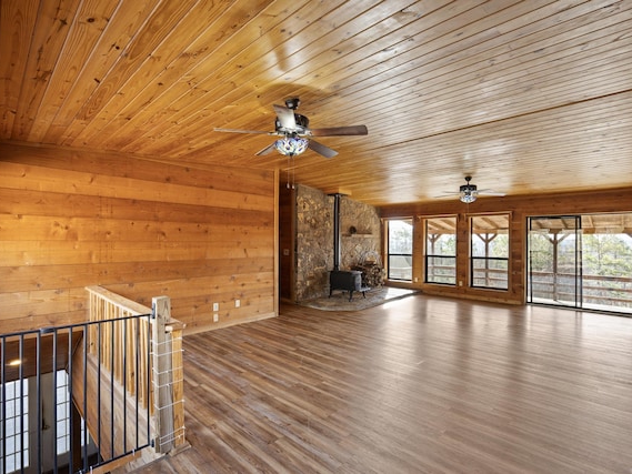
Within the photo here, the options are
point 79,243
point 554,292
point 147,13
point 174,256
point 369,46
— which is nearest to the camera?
point 147,13

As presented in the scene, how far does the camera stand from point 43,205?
12.5 feet

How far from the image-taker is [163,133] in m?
3.67

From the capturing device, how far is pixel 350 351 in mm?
4442

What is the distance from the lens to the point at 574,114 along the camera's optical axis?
3.21 metres

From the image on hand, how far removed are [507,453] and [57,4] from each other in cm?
370

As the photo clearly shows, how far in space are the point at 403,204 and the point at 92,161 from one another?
7.79 m

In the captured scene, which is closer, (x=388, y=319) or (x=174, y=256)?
(x=174, y=256)

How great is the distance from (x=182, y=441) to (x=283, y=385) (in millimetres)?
1174

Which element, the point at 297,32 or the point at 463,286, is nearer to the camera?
the point at 297,32

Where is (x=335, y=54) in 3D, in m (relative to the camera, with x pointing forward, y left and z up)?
(2.16, -0.12, 1.15)

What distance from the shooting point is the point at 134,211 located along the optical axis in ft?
14.8

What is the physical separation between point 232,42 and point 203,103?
1.01 meters

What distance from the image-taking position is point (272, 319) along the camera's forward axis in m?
6.05

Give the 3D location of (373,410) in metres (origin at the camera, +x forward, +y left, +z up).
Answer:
(2.94, -0.49, -1.49)

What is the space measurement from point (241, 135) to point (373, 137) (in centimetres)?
152

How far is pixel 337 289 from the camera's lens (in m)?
7.95

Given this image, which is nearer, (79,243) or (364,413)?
(364,413)

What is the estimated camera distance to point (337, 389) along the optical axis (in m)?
3.33

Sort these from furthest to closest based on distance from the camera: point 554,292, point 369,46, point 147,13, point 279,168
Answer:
point 554,292 > point 279,168 > point 369,46 > point 147,13

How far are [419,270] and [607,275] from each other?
3.90 m

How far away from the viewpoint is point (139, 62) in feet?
7.04

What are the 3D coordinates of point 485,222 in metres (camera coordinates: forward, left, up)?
(8.67, -4.23, 0.36)
